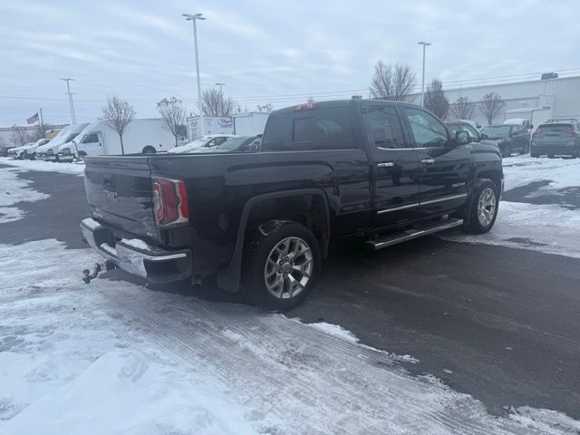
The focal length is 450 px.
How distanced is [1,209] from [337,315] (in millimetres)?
10765

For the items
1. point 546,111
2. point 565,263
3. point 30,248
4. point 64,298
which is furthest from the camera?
point 546,111

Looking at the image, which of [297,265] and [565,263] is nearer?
[297,265]

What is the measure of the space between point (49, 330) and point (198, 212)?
1.74 meters

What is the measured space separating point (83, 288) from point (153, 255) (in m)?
2.10

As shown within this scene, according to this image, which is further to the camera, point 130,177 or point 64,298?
point 64,298

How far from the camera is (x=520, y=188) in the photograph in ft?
39.5

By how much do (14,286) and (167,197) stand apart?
295cm

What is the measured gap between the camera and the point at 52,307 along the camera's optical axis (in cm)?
454

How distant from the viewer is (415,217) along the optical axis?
5840mm

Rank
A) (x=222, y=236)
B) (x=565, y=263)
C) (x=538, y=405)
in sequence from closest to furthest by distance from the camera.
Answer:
1. (x=538, y=405)
2. (x=222, y=236)
3. (x=565, y=263)

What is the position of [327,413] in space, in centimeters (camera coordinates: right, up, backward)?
(24, -123, -283)

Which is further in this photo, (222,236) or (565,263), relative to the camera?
(565,263)

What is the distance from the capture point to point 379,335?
12.7ft

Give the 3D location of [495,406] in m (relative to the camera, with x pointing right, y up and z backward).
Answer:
(1.31, -1.21, -2.88)

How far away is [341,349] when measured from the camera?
12.0 ft

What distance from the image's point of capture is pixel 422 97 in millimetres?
35875

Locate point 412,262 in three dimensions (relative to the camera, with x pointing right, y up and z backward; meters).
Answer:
(1.61, -0.59, -5.93)

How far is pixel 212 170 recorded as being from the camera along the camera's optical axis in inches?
148

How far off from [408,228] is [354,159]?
1.52m

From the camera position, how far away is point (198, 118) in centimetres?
3244

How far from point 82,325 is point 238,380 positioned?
5.73 feet

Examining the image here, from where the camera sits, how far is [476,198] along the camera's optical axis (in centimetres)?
694
